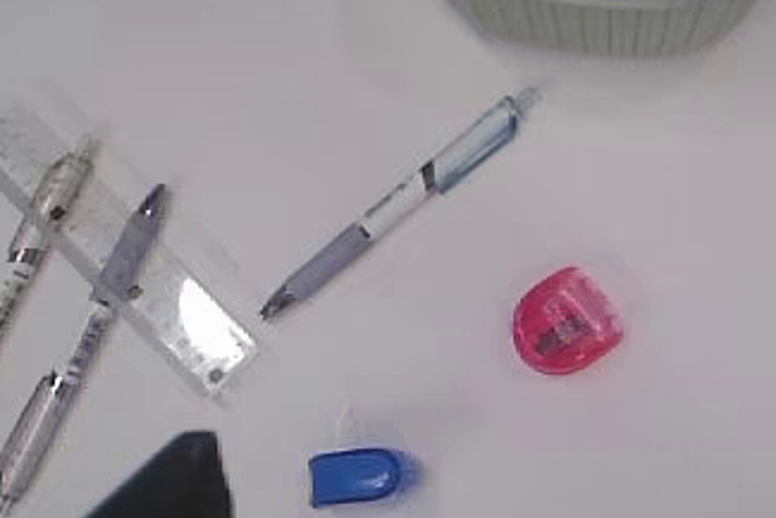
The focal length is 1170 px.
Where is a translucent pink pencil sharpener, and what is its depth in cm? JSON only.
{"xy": [569, 325], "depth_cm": 46.2}
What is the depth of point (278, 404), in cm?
47.9
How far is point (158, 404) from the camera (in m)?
0.482
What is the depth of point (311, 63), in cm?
51.9
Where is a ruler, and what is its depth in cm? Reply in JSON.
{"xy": [170, 309], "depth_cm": 49.1}
